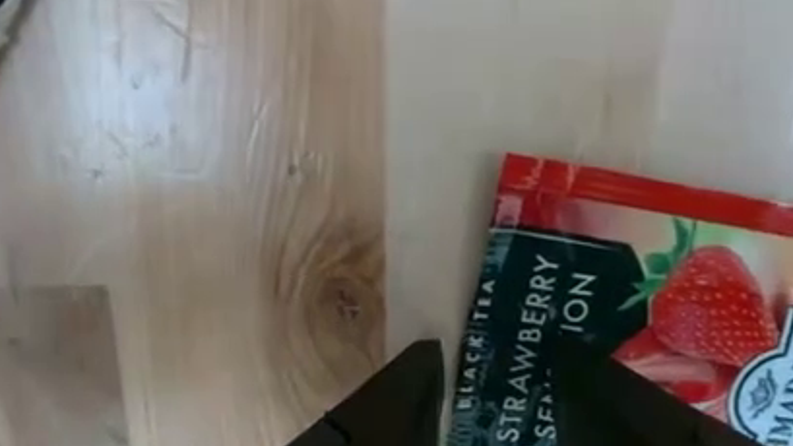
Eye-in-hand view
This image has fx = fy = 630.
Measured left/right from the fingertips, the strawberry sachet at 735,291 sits 3.5 centimetres right.
